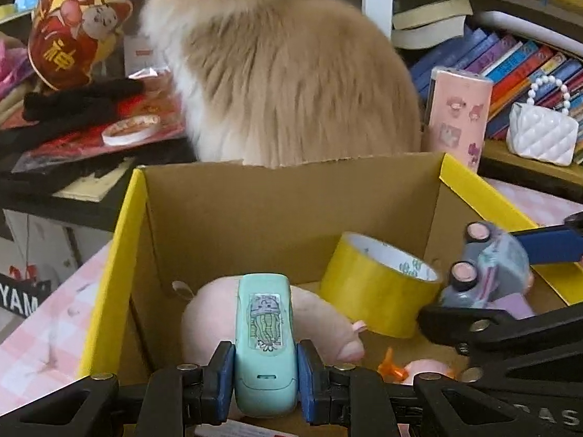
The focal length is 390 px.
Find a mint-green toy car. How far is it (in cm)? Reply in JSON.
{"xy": [266, 339], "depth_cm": 14.4}
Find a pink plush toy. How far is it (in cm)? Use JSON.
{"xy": [211, 313], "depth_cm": 20.7}
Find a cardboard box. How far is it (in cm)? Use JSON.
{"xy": [289, 203], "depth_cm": 28.0}
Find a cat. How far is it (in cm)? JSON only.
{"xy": [268, 51], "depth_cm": 33.6}
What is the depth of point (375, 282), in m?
0.237
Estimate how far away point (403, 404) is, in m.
0.088
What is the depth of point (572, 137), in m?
0.478
